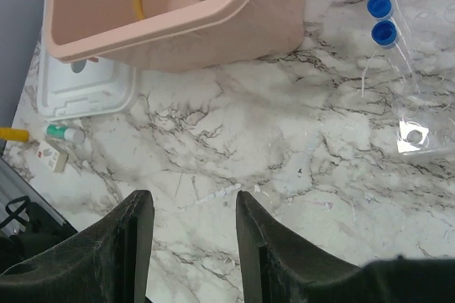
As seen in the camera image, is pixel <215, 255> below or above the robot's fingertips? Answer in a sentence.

Pixel <215, 255> appears below the robot's fingertips in the camera image.

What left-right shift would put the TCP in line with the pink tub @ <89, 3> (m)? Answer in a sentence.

Taken left-right from the claw, the pink tub @ <89, 3> is located 0.108 m to the left.

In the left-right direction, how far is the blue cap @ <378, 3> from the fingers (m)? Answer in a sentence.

To be in line with the blue cap @ <378, 3>, the fingertips should slide 0.112 m to the right.

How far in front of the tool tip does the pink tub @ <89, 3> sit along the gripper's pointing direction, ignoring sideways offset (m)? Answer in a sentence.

Counting only the direction the gripper points, the pink tub @ <89, 3> is ahead of the jaw tips by 0.258 m.

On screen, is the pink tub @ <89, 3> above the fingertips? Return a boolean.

True.

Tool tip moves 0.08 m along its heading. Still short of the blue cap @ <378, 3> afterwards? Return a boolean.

true

